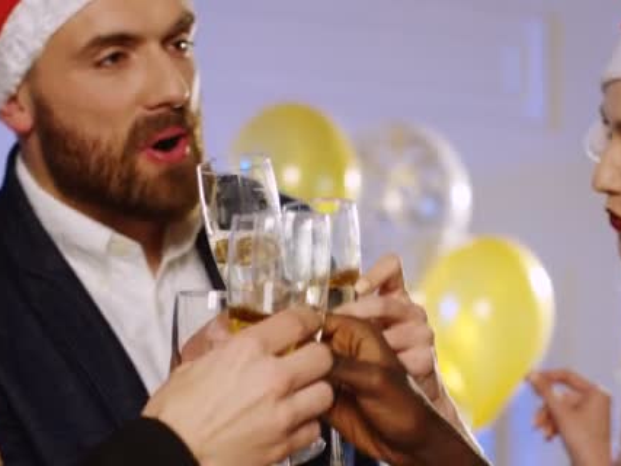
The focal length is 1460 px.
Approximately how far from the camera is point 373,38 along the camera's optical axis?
4.71 meters

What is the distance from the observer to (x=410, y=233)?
4377mm

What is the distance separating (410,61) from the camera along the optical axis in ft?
15.7

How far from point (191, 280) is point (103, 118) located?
0.96ft

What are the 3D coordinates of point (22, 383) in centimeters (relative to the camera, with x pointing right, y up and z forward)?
(-40, -21, 202)

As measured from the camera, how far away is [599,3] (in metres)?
5.10

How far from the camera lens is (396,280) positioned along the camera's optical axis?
1.97 meters

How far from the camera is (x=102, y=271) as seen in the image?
227 centimetres

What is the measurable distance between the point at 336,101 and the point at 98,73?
239 centimetres

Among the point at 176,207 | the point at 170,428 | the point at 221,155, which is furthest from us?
the point at 221,155

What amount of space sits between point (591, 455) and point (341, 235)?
75cm

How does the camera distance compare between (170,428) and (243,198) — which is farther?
(243,198)

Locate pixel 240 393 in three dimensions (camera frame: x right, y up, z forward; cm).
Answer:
(-7, -16, 144)

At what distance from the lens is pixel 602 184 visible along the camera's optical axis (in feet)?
7.41

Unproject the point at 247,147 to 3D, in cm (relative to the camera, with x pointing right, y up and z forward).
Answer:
(-15, 21, 357)

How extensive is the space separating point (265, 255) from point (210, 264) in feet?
2.89

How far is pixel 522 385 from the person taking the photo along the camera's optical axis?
4.91m

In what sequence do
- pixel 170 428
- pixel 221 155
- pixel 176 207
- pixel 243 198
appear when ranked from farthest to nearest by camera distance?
pixel 221 155 → pixel 176 207 → pixel 243 198 → pixel 170 428

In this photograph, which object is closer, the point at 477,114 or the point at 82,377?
the point at 82,377

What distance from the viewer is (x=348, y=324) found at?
5.19 feet

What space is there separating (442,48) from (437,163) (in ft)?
2.26

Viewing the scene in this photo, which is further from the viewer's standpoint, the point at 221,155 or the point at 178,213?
the point at 221,155

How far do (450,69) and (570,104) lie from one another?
499 millimetres
